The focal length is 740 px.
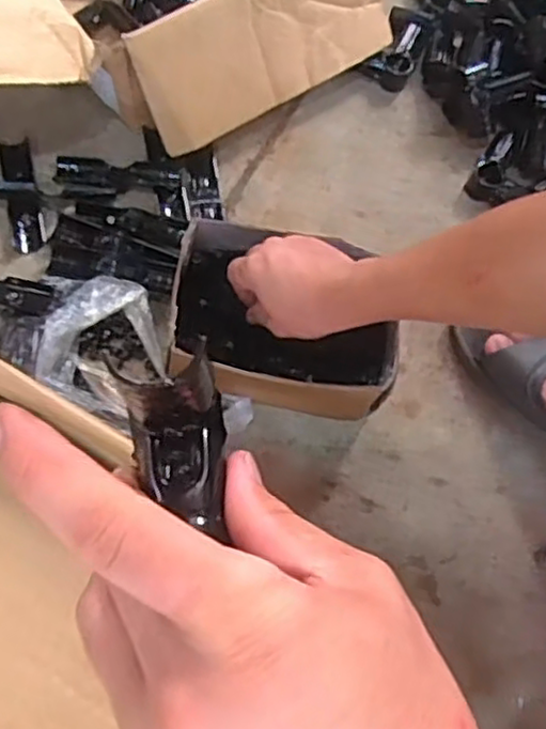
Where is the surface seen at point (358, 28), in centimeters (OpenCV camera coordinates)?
(9.5, -37.6, 79.4)

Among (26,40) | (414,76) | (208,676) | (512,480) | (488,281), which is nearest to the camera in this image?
(208,676)

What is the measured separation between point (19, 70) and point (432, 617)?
1.996 feet

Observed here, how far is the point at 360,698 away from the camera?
19.8 cm

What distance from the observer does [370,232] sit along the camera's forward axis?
78.5cm

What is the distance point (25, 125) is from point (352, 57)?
0.373m

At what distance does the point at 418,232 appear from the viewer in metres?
0.789

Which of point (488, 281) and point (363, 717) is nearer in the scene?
point (363, 717)

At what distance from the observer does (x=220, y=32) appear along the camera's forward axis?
69.9 cm

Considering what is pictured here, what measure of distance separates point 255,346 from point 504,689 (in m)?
0.361

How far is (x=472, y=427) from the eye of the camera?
2.411ft

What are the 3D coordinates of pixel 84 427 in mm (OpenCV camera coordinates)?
(-143, 45, 566)

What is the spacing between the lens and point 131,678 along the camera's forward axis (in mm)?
212

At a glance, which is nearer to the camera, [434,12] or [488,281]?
[488,281]

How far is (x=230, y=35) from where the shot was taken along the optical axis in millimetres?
705

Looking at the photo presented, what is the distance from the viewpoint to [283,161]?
2.618ft

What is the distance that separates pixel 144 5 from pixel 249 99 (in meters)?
0.161

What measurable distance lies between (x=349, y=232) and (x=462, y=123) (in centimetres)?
18.9

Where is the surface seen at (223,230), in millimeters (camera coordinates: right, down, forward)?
(-46, -126, 675)

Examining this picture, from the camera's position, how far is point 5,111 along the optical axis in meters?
0.788

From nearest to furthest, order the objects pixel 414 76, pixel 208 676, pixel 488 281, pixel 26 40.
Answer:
pixel 208 676, pixel 488 281, pixel 26 40, pixel 414 76

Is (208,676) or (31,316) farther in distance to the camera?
(31,316)
